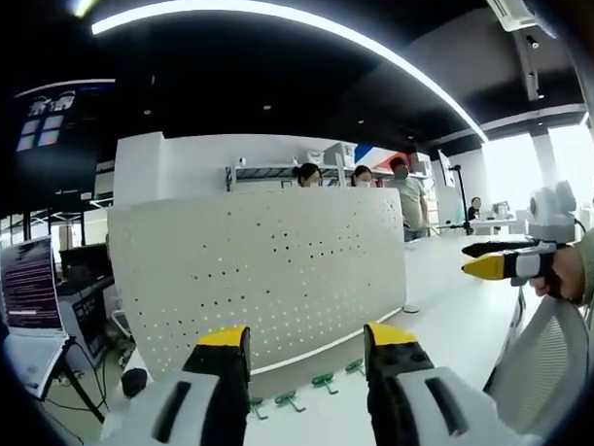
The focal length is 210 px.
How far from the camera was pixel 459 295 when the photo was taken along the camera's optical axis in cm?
49.3

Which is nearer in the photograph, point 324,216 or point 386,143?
point 324,216

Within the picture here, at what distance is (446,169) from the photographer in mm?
1612

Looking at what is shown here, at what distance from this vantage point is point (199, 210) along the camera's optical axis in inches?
13.01

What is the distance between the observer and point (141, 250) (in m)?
0.281

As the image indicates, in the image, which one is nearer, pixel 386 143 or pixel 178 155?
pixel 178 155

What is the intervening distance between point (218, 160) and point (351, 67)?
2.223 meters

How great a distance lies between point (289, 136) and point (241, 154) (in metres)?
0.873

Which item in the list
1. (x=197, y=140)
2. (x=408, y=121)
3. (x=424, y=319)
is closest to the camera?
(x=424, y=319)

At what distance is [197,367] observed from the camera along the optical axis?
6.2cm

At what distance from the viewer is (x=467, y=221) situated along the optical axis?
1603 mm

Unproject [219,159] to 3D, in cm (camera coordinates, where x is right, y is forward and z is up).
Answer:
(-111.2, 270.2, 90.5)

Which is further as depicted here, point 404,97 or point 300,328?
point 404,97

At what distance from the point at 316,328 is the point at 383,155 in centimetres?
459.1

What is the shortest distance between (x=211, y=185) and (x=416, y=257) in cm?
256.5

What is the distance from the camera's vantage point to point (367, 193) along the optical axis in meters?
0.494

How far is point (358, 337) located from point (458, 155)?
6.059 meters

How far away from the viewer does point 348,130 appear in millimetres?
3438

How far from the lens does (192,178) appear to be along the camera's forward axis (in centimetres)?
254.4

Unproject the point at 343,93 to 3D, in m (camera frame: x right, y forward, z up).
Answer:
(0.661, 2.540, 1.906)

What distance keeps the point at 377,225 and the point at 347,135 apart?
3569mm

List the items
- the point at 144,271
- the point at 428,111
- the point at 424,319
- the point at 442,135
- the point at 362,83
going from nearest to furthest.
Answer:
the point at 144,271 < the point at 424,319 < the point at 362,83 < the point at 428,111 < the point at 442,135

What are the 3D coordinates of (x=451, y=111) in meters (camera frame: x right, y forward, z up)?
(3.049, 2.788, 2.294)
